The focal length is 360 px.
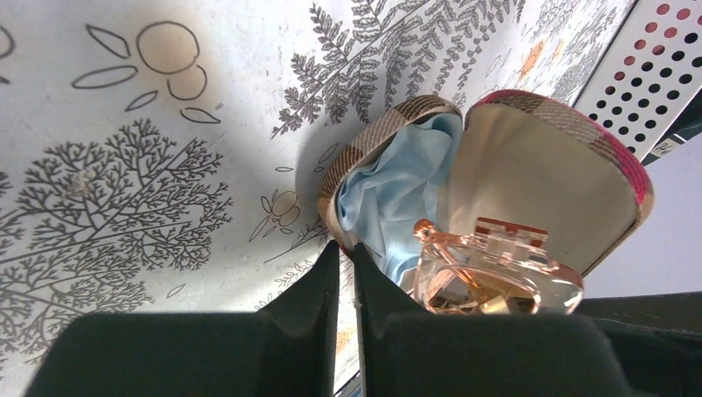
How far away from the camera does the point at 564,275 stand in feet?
0.314

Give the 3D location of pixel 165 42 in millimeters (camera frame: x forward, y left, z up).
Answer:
(64, 34, 29)

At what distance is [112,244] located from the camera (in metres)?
0.079

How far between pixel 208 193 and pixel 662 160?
67.1 centimetres

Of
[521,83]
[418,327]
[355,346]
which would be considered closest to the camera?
[418,327]

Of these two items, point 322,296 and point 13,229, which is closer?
point 13,229

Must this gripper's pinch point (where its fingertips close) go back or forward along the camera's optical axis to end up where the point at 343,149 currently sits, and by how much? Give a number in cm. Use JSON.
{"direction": "back", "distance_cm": 2.9}

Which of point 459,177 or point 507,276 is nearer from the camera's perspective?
point 507,276

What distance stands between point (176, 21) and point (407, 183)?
88 millimetres

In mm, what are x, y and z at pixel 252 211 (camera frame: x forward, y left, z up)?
(108, 30, -3)

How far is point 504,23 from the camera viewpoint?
15.9 centimetres

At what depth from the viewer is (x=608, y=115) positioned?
0.366 meters

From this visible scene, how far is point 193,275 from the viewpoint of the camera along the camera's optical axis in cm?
10.4

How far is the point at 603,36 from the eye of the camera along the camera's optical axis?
0.314m

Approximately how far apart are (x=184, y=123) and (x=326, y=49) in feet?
0.135

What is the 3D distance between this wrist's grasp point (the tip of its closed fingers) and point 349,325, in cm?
11.5

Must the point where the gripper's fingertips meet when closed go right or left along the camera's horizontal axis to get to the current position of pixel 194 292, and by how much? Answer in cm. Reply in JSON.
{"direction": "left", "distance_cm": 4.6}

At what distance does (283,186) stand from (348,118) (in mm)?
31

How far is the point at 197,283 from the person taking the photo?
10.7 centimetres

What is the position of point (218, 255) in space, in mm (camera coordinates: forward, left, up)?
(107, 40, -16)

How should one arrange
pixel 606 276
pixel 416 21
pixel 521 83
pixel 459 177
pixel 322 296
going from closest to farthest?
pixel 322 296
pixel 416 21
pixel 459 177
pixel 521 83
pixel 606 276

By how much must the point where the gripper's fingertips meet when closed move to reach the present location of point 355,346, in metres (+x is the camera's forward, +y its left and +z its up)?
(0.139, -0.004, -0.099)

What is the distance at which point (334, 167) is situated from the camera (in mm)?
119

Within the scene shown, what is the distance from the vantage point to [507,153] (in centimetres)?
11.8

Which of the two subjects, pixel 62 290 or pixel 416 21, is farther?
pixel 416 21

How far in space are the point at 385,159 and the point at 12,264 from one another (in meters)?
0.096

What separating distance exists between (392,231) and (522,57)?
5.33 inches
